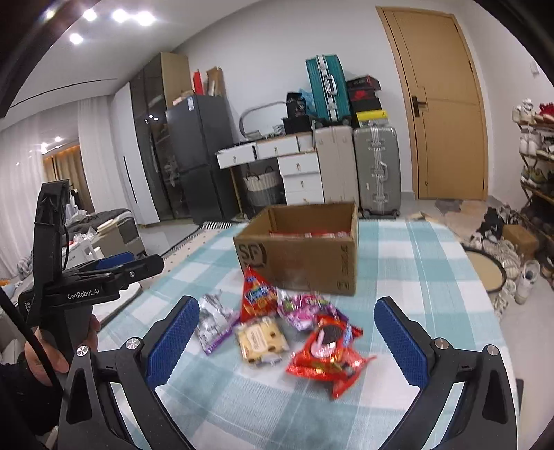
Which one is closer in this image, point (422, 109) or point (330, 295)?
point (330, 295)

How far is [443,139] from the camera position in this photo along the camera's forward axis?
1494 millimetres

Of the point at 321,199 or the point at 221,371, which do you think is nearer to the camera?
the point at 221,371

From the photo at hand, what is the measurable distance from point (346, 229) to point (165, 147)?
8.916ft

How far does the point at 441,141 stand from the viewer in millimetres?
1504

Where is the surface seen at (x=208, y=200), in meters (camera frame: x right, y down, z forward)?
(-0.854, -0.430, 2.218)

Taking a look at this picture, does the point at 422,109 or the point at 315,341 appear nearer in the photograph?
the point at 315,341

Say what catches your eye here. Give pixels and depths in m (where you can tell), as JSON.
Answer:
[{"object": "biscuit packet", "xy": [261, 338], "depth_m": 0.259}, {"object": "open cardboard box", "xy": [300, 256], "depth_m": 0.319}, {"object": "round stool", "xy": [484, 273]}, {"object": "red cookie packet", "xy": [328, 352], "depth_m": 0.187}, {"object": "silver-purple packet", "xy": [213, 322], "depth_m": 0.275}, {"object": "red bag", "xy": [255, 294], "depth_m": 0.308}]

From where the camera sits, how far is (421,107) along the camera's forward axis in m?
1.437

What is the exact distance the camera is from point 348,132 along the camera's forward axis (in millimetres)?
1448

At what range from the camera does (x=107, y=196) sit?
249.5cm

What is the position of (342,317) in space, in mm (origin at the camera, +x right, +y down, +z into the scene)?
(74, 102, 257)

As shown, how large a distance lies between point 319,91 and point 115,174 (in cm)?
333.7

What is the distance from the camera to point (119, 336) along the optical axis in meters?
0.298

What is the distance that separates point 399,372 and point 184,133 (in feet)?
8.285

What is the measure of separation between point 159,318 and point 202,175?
2.057 metres

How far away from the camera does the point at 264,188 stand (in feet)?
6.522

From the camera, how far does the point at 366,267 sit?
381 mm
